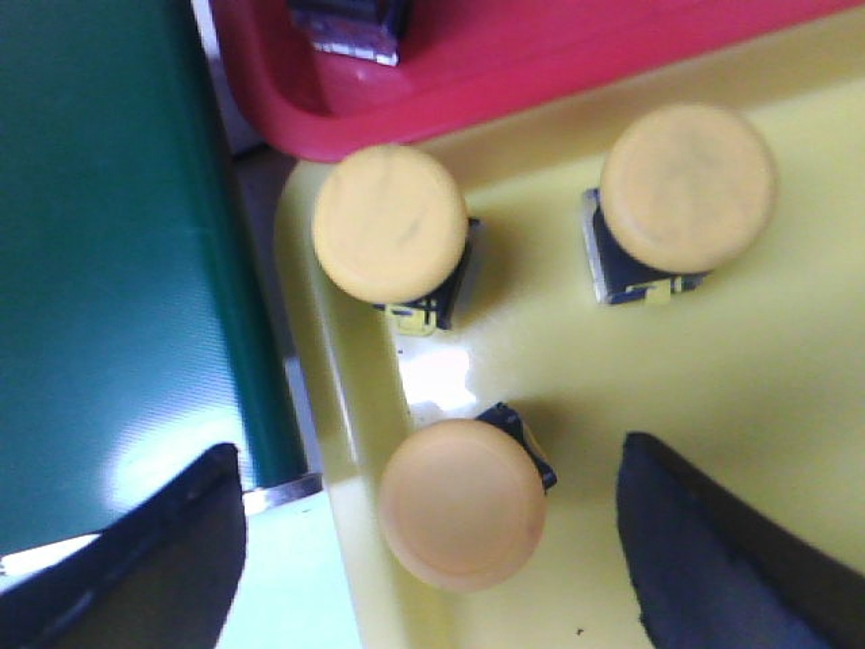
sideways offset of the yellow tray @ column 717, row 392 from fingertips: Right: 89 mm.
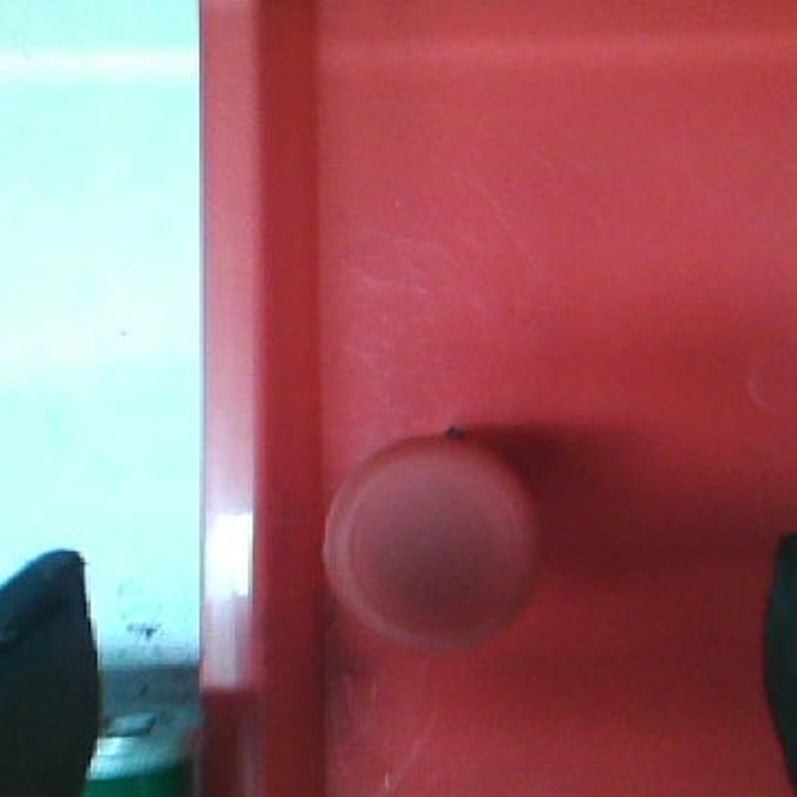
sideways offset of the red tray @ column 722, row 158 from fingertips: Right: 70 mm.
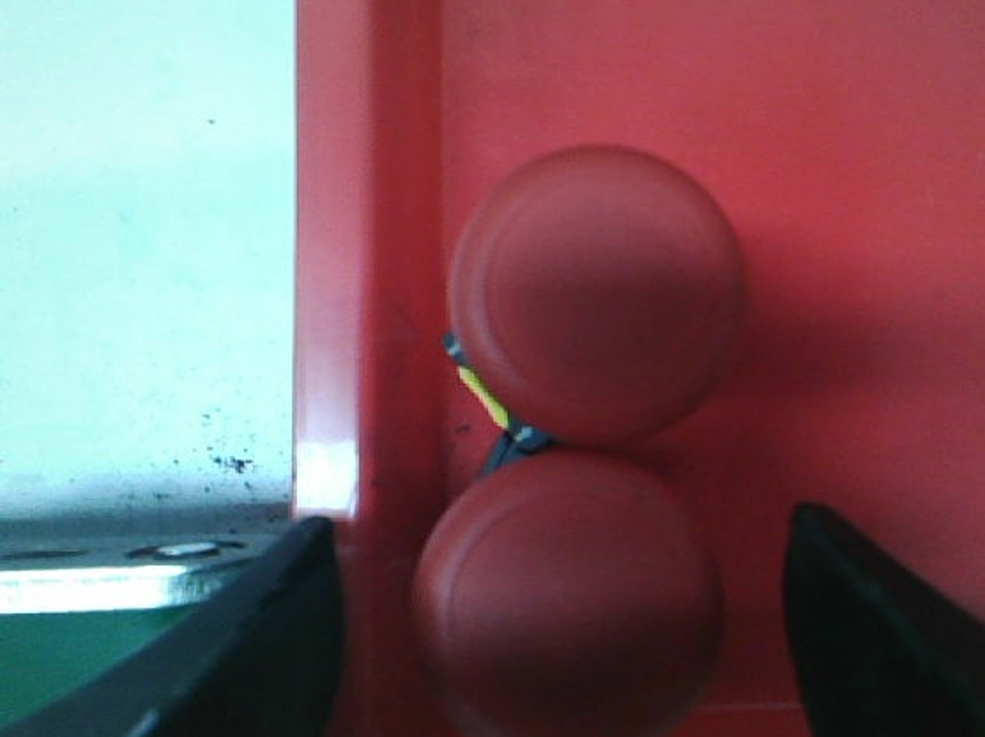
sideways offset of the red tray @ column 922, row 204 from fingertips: Right: 75 mm.
